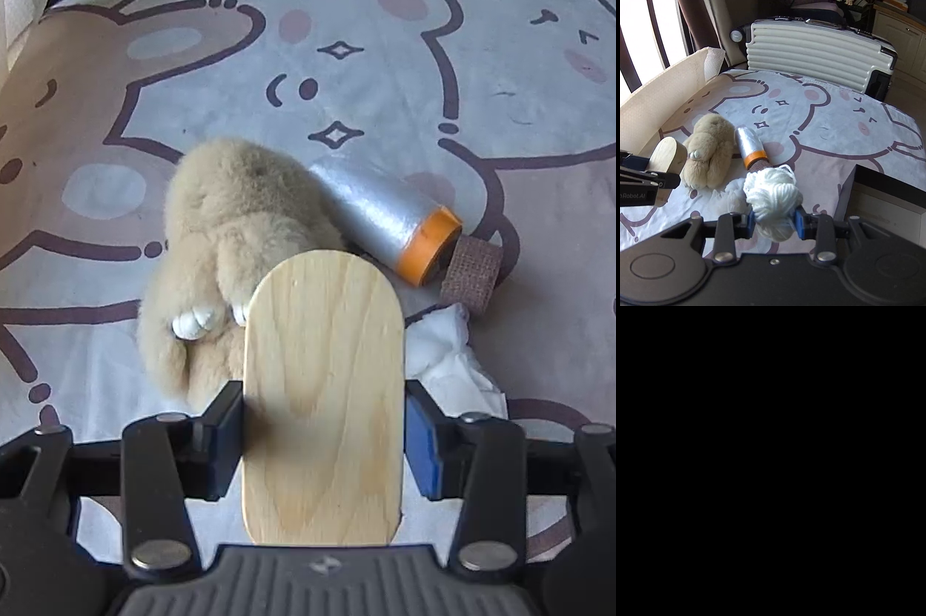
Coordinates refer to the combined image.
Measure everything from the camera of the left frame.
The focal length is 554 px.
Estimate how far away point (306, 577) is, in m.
0.057
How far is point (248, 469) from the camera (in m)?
0.137
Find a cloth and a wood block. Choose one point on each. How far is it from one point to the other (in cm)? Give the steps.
Cloth: at (512, 81), depth ≈ 42.2 cm
Wood block: at (324, 392), depth ≈ 14.0 cm
Offset across the image ≈ 24.1 cm
Depth offset = 42.2 − 14.0 = 28.2 cm
Distance = √(offset across the image² + depth offset²) = √(24.1² + 28.2²) = 37.1 cm
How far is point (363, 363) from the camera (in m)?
0.141
